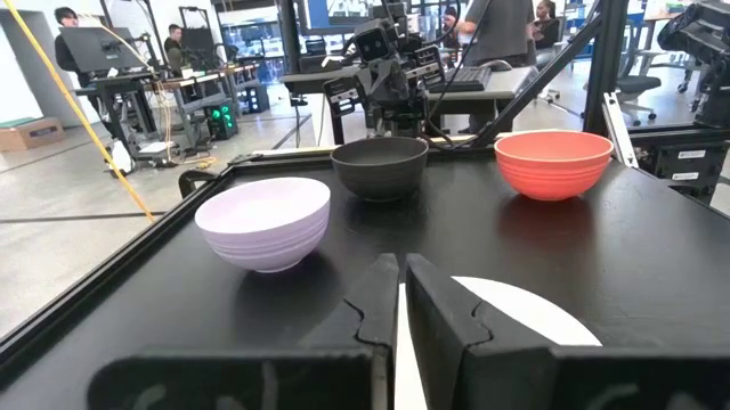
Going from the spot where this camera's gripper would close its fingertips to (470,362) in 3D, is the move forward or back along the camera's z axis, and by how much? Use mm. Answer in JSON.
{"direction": "back", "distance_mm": 52}

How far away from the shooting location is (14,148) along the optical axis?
4.550 meters

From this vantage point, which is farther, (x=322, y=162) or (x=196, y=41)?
(x=196, y=41)

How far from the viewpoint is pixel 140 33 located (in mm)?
3849

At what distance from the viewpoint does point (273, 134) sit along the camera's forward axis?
4398mm

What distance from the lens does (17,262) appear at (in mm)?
2268

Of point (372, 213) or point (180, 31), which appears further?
point (180, 31)

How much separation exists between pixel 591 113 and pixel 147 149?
430.5cm

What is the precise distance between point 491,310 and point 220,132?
4875 mm

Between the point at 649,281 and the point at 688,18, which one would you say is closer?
the point at 649,281

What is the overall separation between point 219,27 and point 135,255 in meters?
5.055

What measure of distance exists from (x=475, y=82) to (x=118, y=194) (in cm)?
337.6

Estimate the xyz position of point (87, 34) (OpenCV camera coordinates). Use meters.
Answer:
(-2.577, -1.599, 3.353)

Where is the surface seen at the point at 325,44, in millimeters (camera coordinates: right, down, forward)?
(-143, -554, 1243)

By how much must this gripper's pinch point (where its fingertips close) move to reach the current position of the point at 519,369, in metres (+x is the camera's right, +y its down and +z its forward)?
(0.008, 0.000, -0.067)

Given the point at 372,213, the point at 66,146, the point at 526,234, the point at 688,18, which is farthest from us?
the point at 66,146

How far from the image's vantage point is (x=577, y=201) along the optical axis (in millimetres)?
511

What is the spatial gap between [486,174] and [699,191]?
46.9 cm

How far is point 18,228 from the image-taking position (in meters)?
2.755

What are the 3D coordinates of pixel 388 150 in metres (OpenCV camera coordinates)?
(0.035, -0.100, 0.642)

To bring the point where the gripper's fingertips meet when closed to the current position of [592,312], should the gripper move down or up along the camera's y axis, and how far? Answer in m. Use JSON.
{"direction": "down", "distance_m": 0.072}

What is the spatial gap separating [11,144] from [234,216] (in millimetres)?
5924

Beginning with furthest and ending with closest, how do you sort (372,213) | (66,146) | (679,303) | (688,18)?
(66,146) > (688,18) > (372,213) > (679,303)

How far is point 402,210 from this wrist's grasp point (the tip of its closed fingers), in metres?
0.432

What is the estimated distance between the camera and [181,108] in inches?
155.61

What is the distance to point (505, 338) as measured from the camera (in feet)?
0.196

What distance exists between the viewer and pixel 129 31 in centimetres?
378.7
